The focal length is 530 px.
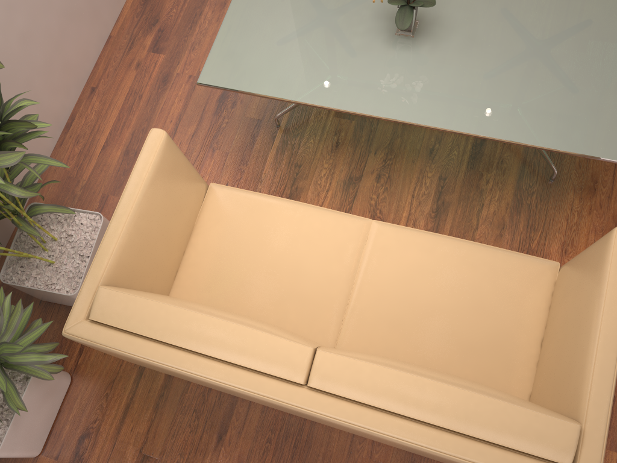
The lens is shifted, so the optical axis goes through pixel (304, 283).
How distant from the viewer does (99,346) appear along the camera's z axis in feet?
6.02

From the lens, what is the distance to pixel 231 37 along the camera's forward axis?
8.05 feet

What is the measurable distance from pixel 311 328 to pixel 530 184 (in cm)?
137

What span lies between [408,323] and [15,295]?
2087 mm

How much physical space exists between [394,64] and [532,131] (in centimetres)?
64

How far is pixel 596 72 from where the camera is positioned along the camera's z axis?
7.05ft

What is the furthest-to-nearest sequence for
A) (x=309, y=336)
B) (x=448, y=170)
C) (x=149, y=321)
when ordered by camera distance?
(x=448, y=170), (x=309, y=336), (x=149, y=321)

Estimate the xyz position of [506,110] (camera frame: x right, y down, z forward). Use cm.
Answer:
(82, -70, 215)

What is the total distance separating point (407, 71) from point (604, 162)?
3.73 ft

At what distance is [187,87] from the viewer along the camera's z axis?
3102 millimetres

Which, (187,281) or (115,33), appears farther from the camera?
(115,33)

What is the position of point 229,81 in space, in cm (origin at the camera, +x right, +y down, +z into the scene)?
(-34, -90, 238)

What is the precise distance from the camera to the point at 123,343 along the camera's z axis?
1.81 metres

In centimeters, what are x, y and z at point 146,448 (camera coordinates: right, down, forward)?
(-74, 78, 249)

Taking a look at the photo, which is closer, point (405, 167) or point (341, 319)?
point (341, 319)

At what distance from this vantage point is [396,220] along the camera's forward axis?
8.77ft

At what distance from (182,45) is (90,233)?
54.6 inches

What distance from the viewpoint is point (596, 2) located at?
225 cm

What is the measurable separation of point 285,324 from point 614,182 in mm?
1764

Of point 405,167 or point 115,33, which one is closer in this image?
point 405,167

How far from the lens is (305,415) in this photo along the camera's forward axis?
5.80 feet

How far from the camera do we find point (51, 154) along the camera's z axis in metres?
3.09

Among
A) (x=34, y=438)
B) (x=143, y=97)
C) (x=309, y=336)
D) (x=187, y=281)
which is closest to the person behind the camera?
(x=309, y=336)
